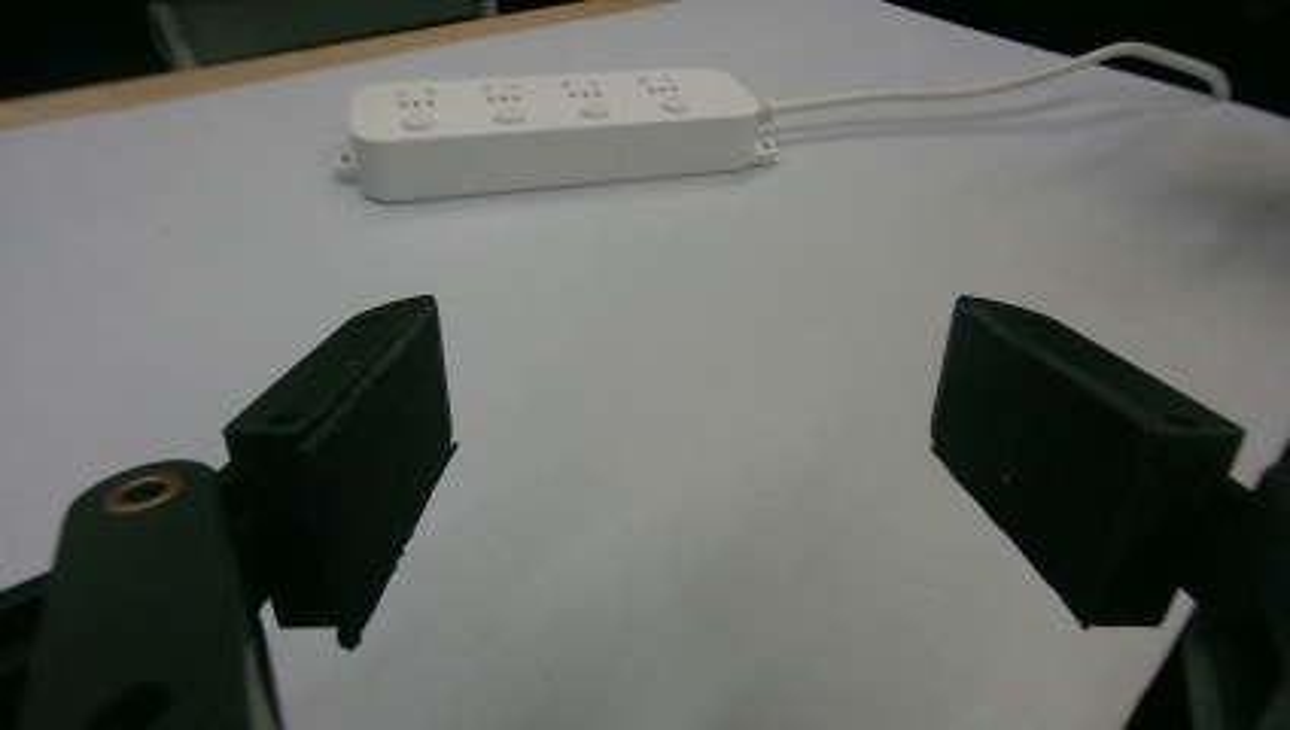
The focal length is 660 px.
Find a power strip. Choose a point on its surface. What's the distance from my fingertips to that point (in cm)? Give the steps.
Where the fingertips would meet: pixel (704, 377), depth ~ 11.2 cm
Power strip: pixel (485, 135), depth ~ 30.6 cm
Forward = object depth - fingertip depth = 30.6 - 11.2 = 19.4 cm
Right of the fingertips ~ -8.4 cm
Down from the fingertips ~ -10.9 cm
Straight-line distance = sqrt(forward**2 + right**2 + down**2) = sqrt(19.4**2 + (-8.4)**2 + (-10.9)**2) = 23.8 cm
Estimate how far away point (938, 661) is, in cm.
16.8
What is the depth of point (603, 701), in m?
0.157
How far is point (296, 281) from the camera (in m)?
0.268
